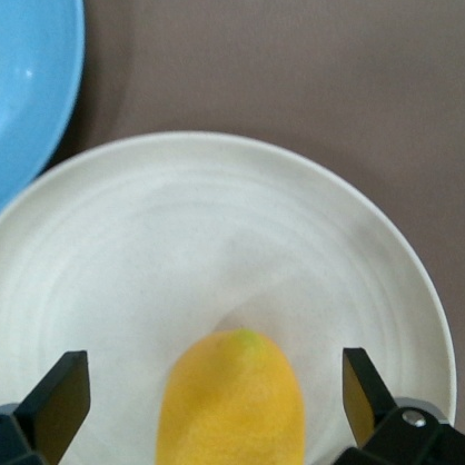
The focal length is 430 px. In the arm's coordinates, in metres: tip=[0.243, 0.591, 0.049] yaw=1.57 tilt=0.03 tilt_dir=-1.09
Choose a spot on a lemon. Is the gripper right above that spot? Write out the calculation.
Lemon: pixel (233, 403)
Where the gripper would land: (216, 352)
Offset right in the image ~ 0.007 m
Offset up in the image ~ -0.014 m
Image right, in the arm's axes = (cos(yaw), sin(yaw)) = (cos(1.57), sin(1.57)) = (0.001, 1.000)
Image up, in the arm's axes = (-sin(yaw), cos(yaw)) = (-1.000, 0.001)
Move = offset right * image right + offset up * image up = 0.007 * (0.001, 1.000) + (-0.014) * (-1.000, 0.001) = (0.014, 0.007) m
Goal = tip + move = (0.243, 0.591) + (0.014, 0.007) = (0.257, 0.598) m
Distance to move = sqrt(0.014**2 + 0.007**2) = 0.016 m
Lined up (within 0.02 m)? 0.016 < 0.02, so yes
